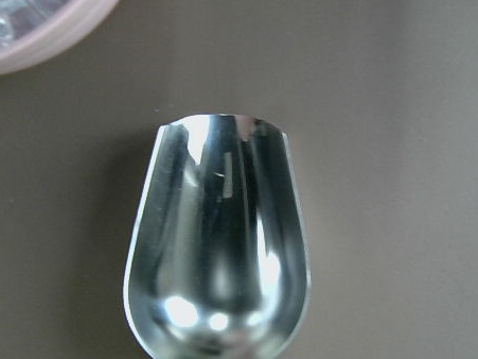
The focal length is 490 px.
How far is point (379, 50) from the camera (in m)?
0.292
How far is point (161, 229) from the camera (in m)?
0.265
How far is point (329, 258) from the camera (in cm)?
30.1
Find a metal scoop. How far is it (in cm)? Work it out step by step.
Position in the image: (216, 280)
Edges: (124, 282), (300, 317)
Size in the image = sqrt((300 - 124)^2 + (317 - 282)^2) = 179 px
Real size: about 9.5 cm
Depth = focal length * real size / size in the image = 490 * 9.5 / 179 = 26.0 cm
